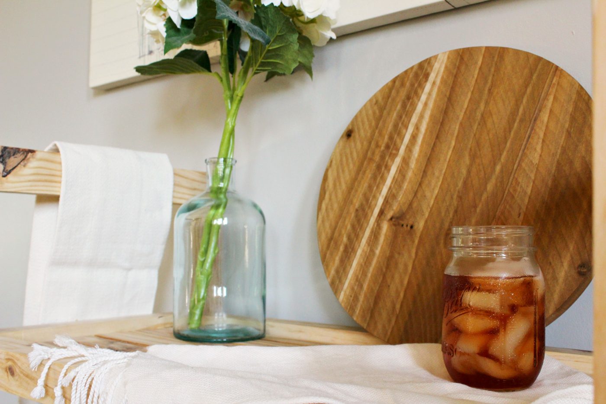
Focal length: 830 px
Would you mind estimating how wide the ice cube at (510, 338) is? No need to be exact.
2 cm
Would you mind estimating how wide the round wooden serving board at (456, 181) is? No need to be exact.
32 cm
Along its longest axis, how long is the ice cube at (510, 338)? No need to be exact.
4 cm
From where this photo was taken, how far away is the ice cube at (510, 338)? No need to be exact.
66 cm
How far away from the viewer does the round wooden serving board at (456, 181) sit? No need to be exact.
82 cm
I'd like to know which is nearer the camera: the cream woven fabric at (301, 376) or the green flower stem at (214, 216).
the cream woven fabric
